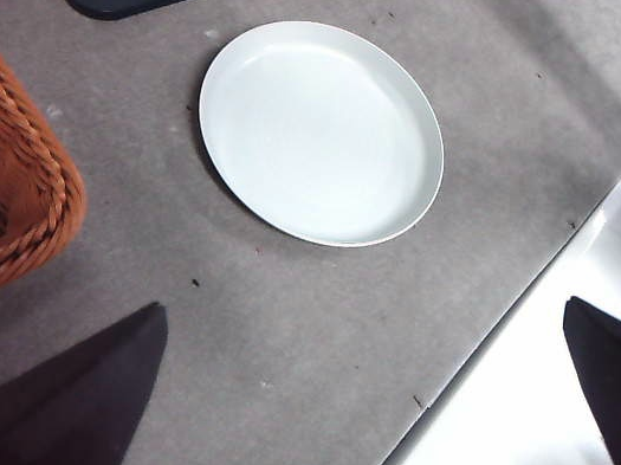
In the left-right direction, how far is the white round plate @ 319,130 from the fingers? Tell me briefly.
Answer:
About 3.7cm left.
Question for the scene: gripper goes 69cm ahead in its facing direction — is the white round plate @ 319,130 still beyond it? Yes or no?
Answer:
no
how much left or right till im lined up with the brown wicker basket @ 31,181
Tell me briefly.
Answer:
Just about 16.4cm left.
Along the tool's pointing axis, how far past the tip is the brown wicker basket @ 31,181? Tell me briefly.
Answer:
Estimated 14.2cm.
